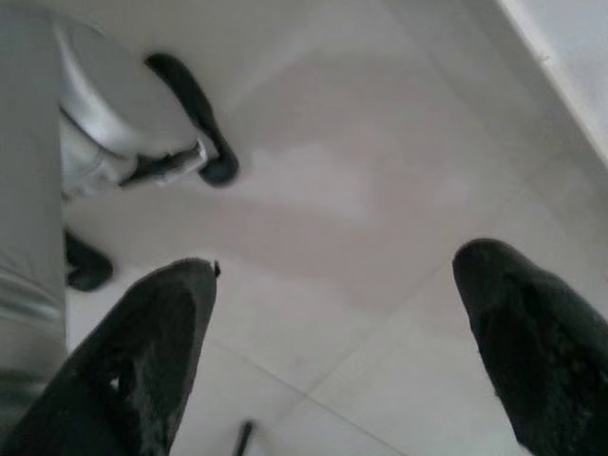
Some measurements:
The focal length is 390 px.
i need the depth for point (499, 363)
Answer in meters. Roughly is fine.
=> Approximately 0.08 meters
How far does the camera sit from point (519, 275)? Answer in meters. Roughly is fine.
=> Approximately 0.08 meters
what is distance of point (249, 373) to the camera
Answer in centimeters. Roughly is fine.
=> Approximately 73 centimeters
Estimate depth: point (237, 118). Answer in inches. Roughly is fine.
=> Approximately 23 inches
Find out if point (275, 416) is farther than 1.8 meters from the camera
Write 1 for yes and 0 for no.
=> 0
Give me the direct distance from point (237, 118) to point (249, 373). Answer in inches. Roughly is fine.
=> Approximately 19 inches
